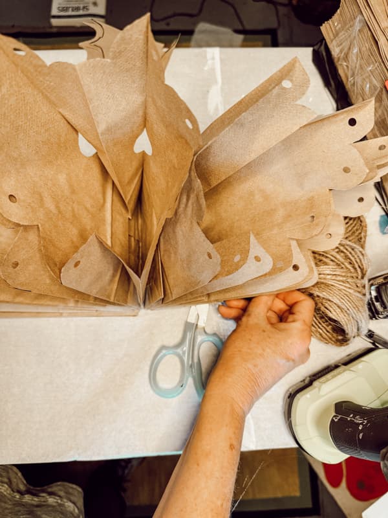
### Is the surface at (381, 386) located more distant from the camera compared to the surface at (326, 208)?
Yes

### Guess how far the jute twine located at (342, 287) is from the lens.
About 66.6 centimetres

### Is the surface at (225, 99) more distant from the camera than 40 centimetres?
Yes

